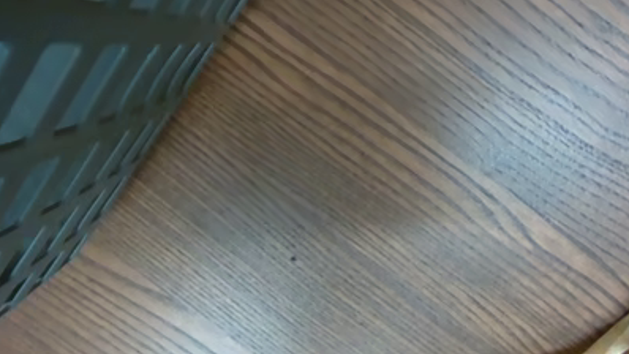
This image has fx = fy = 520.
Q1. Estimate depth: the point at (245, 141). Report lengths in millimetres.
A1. 276 millimetres

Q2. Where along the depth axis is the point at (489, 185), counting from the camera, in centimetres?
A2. 26.1 centimetres

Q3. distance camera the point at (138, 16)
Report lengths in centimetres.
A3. 13.5 centimetres

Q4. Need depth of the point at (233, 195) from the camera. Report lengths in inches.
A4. 11.1 inches

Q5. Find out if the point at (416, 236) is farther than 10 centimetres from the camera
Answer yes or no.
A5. yes

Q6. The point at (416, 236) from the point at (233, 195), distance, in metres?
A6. 0.102 metres

